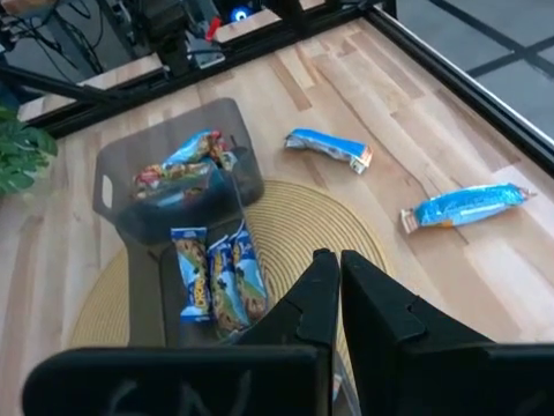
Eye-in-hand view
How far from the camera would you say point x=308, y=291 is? 0.077 metres
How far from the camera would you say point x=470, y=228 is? 0.388 metres
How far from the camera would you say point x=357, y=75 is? 0.606 metres
